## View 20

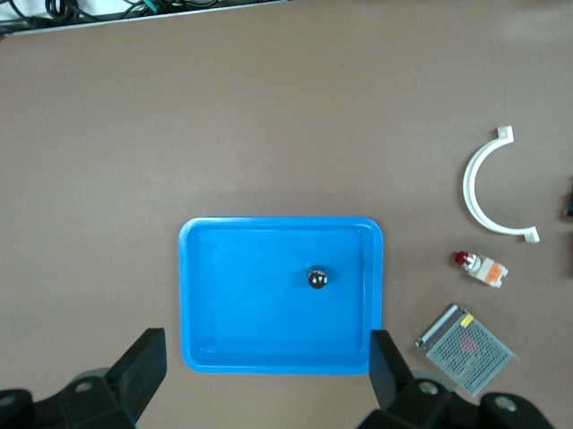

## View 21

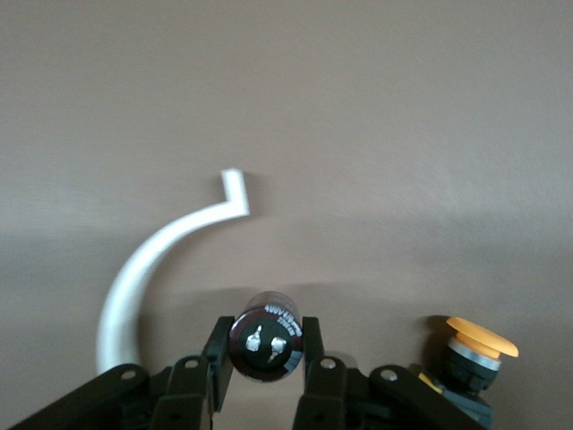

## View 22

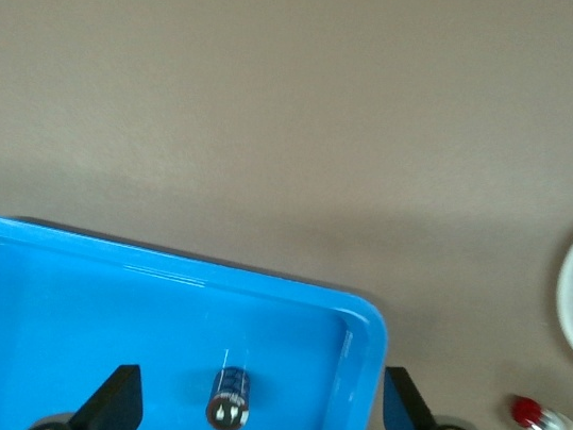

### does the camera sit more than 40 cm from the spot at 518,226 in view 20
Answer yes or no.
Yes.

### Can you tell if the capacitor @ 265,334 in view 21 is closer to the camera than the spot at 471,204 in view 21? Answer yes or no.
Yes.

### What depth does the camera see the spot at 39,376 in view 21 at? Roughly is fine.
About 20 cm.

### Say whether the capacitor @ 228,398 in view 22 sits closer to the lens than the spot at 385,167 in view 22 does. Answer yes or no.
Yes.

